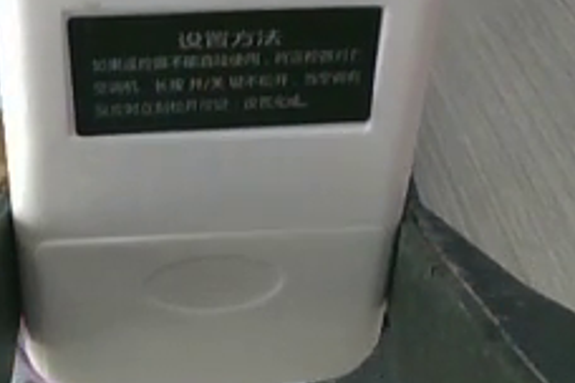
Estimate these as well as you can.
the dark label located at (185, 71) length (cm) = 3.5
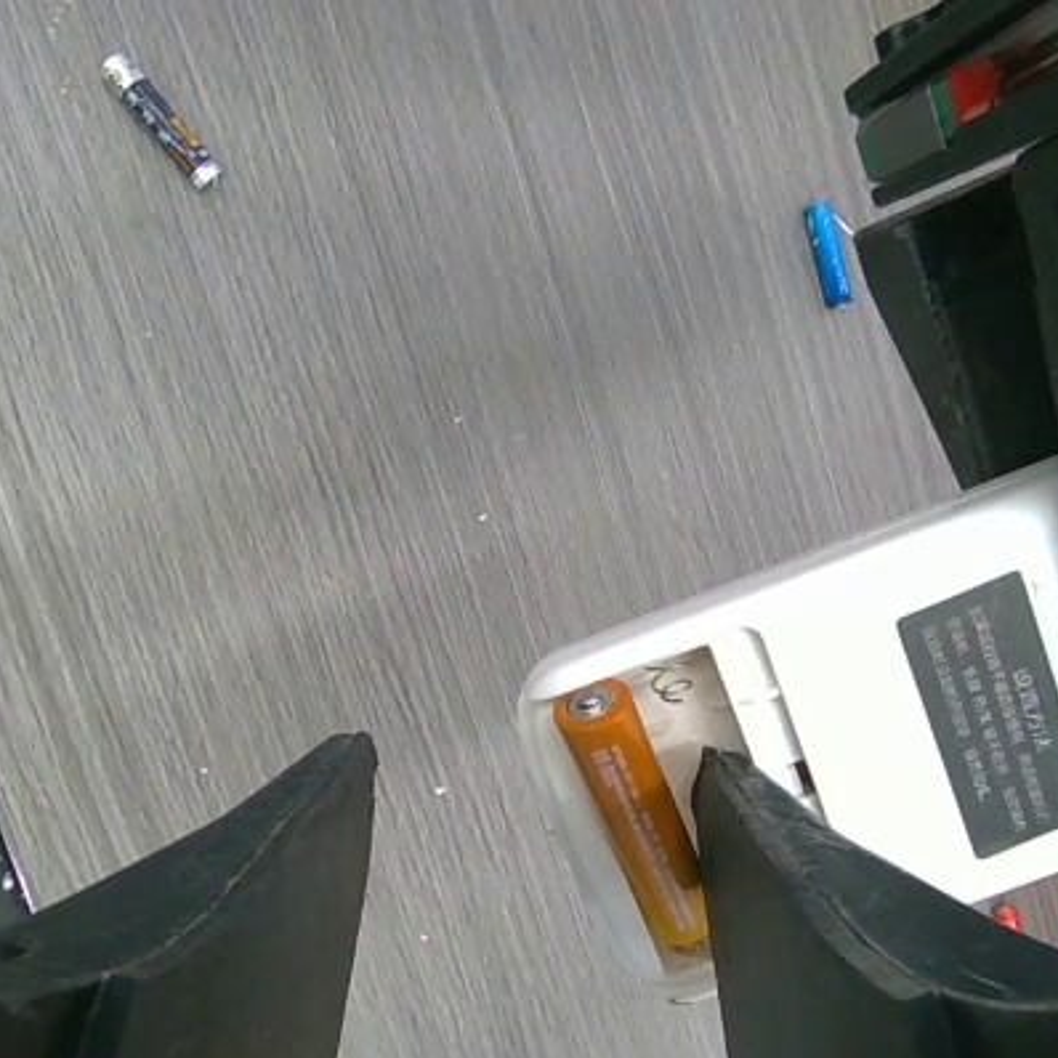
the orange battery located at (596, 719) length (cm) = 4.0
